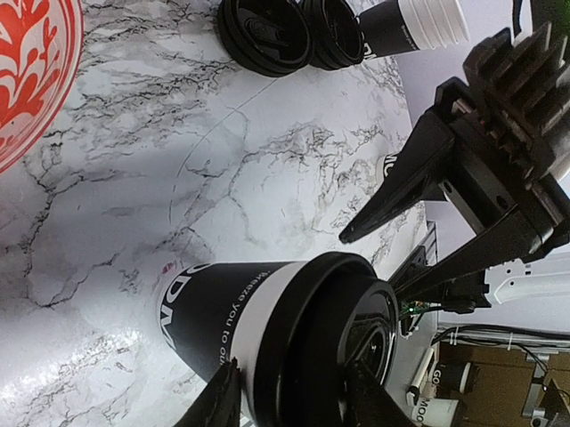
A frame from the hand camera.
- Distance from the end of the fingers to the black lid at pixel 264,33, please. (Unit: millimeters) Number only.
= 247
